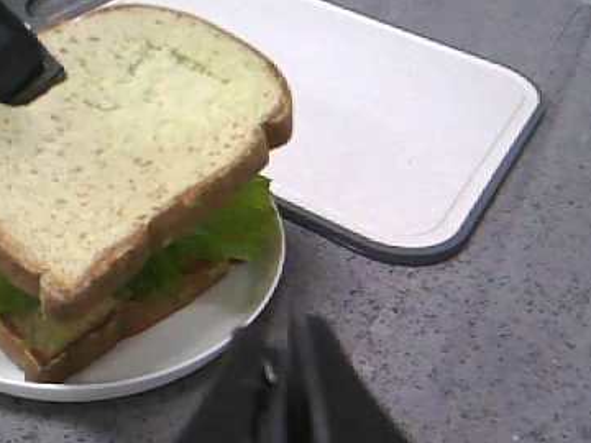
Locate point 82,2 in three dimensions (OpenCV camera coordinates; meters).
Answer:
(-0.157, -0.161, 0.583)

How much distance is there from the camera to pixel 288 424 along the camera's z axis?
0.097m

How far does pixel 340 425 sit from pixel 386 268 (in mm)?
334

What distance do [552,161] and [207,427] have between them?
46.8 centimetres

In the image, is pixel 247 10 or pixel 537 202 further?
pixel 247 10

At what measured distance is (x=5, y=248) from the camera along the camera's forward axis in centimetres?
27.2

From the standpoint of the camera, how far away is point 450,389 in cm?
36.5

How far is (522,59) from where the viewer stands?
2.033 feet

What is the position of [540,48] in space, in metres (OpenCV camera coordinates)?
(0.194, -0.137, 0.639)

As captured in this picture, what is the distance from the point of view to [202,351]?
13.81 inches

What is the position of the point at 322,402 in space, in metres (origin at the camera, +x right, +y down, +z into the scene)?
(0.003, 0.020, 0.090)

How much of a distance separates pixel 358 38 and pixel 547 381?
0.307 metres

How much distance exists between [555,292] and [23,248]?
27.3 cm

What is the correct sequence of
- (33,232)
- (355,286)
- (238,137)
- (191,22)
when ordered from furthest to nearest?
(355,286) → (191,22) → (238,137) → (33,232)

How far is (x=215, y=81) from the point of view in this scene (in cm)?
33.1

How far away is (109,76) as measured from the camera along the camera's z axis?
1.077 feet

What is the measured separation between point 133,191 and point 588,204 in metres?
0.305

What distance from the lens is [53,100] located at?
31.7 cm

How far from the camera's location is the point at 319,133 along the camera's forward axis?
491 mm

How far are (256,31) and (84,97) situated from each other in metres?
0.281

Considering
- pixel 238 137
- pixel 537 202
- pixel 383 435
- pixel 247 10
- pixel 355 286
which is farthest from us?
pixel 247 10

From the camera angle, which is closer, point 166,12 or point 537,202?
point 166,12

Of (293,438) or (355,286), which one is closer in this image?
(293,438)
